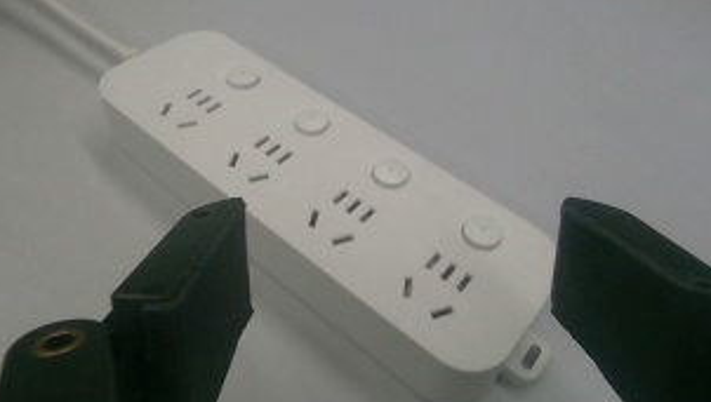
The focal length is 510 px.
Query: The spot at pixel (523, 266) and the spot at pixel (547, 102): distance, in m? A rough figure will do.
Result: They're about 0.15 meters apart.
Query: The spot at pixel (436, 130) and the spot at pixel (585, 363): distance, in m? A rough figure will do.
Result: They're about 0.13 meters apart.
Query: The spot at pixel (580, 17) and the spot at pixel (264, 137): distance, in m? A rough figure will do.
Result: They're about 0.26 meters apart.
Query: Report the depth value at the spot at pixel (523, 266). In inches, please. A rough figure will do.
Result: I'd estimate 7 inches.
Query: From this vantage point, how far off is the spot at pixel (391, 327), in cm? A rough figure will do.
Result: 16 centimeters.
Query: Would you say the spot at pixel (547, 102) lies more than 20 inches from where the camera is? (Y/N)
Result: N
